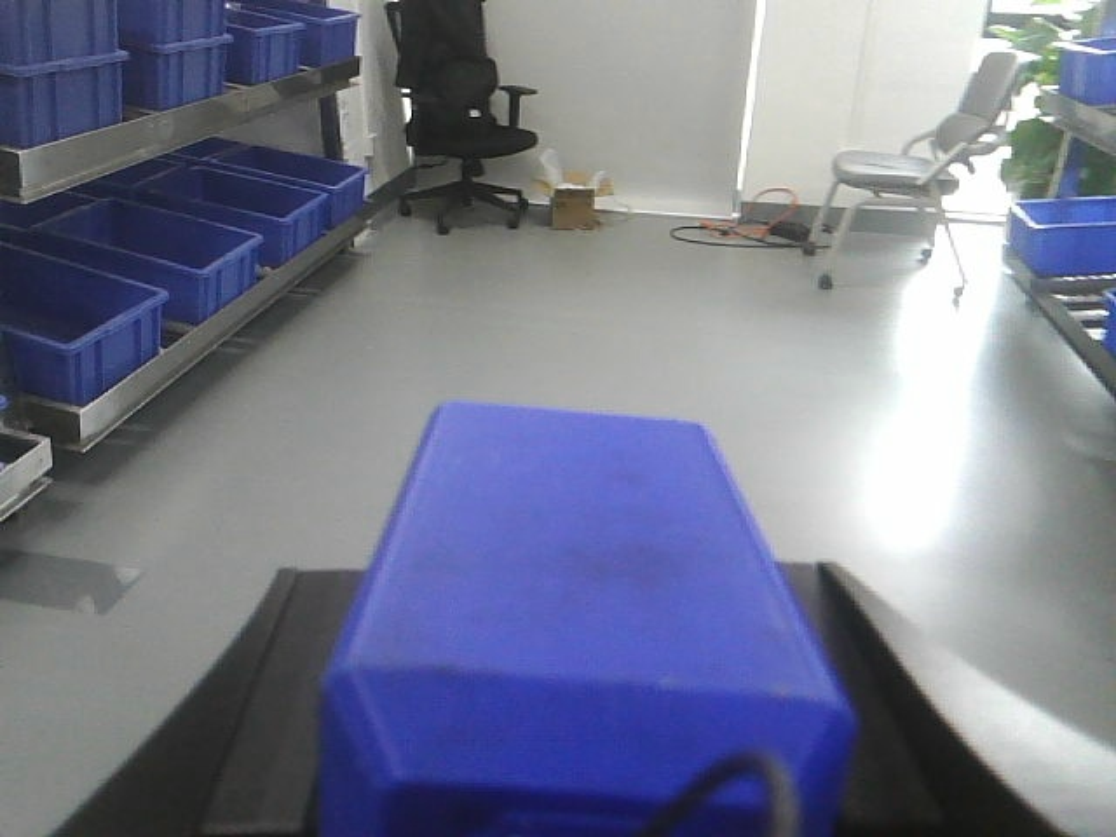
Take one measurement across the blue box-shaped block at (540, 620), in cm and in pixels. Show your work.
Actual span ≈ 4.2 cm
Edges: (347, 620), (804, 620)
Span in pixels = 804 - 347 = 457 px
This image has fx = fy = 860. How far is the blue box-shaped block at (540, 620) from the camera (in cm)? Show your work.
Distance from the camera = focal length × actual span / span in pixels = 860 × 4.2 / 457 = 7.9 cm
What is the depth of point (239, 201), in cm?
288.1
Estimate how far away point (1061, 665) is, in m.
1.54
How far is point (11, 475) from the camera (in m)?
1.61
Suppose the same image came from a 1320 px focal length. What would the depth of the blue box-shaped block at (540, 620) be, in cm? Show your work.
Distance from the camera = focal length × actual span / span in pixels = 1320 × 4.2 / 457 = 12.1 cm
